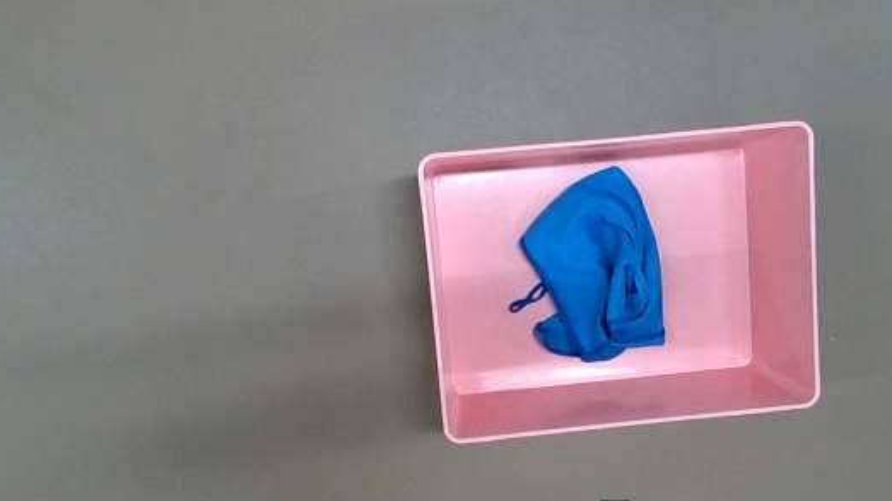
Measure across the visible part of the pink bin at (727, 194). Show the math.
True span ≈ 33.7 cm
Edges: (433, 299), (814, 265)
Apparent span = √((814 - 433)² + (299 - 265)²) = 383 px
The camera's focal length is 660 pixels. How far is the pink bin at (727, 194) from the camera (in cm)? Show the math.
Depth = focal length × true span / apparent span = 660 × 33.7 / 383 = 58.1 cm
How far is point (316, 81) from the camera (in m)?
0.61
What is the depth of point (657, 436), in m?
0.66
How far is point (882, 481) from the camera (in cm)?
67.3
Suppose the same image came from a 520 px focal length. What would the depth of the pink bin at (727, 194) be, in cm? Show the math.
Depth = focal length × true span / apparent span = 520 × 33.7 / 383 = 45.8 cm
